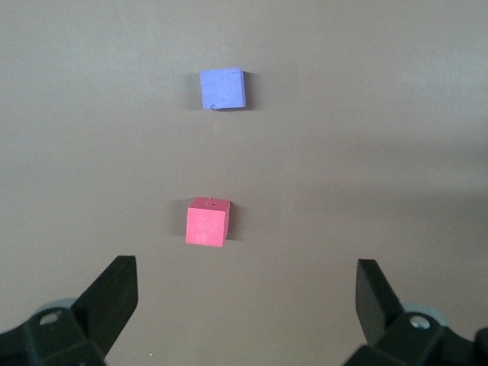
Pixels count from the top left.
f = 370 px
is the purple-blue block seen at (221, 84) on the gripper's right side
No
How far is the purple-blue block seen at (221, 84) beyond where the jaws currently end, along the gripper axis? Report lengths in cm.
Around 41.3 cm to go.
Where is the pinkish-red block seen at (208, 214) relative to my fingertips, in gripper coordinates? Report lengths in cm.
Shift 8.8 cm left, 9.3 cm down and 41.6 cm forward.
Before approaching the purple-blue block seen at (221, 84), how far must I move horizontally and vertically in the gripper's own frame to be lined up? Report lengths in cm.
The in-plane displacement from the gripper axis to the purple-blue block seen at (221, 84) amounts to 6.4 cm left and 10.9 cm up.
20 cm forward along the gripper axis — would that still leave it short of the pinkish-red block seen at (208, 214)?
Yes
